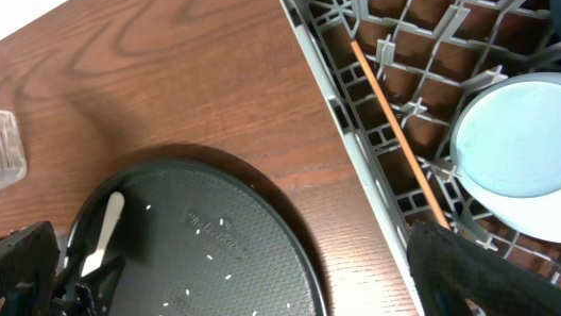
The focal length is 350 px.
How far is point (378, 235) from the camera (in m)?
0.343
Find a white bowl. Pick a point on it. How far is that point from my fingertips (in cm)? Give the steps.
Where the fingertips would meet: pixel (231, 249), depth: about 9.5 cm
White bowl: pixel (513, 139), depth: about 22.9 cm
Forward = object depth - fingertip depth = 22.9 - 9.5 = 13.4 cm
Right of the fingertips: about 18.9 cm
Down from the fingertips: about -2.3 cm
Total distance = sqrt(forward^2 + right^2 + down^2) = sqrt(13.4^2 + 18.9^2 + (-2.3)^2) = 23.3 cm
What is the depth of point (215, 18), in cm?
42.1
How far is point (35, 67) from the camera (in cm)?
53.9
